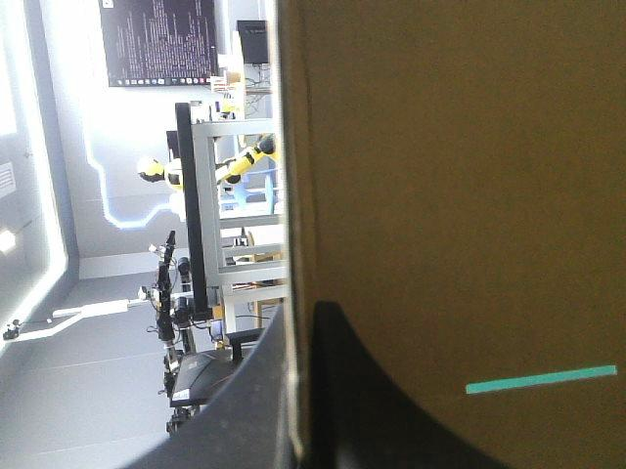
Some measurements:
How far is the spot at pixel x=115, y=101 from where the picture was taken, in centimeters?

518.8

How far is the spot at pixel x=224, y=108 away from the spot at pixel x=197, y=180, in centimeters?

252.9

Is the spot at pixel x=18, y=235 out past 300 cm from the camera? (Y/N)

Y.

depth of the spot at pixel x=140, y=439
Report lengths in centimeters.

342.9

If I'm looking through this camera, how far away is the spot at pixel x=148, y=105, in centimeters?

525.6

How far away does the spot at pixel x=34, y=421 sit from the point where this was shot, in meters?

3.585

